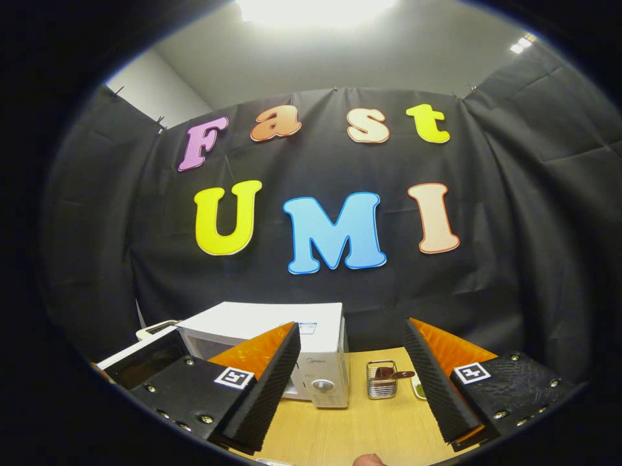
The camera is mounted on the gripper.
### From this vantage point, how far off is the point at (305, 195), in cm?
74.7 centimeters

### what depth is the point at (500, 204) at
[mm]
558 millimeters

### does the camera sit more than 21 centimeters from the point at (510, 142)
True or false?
true

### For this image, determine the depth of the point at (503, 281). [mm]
521 millimeters

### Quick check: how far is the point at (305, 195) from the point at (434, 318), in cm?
70.6 centimeters

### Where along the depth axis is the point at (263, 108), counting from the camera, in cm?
84.9 centimeters

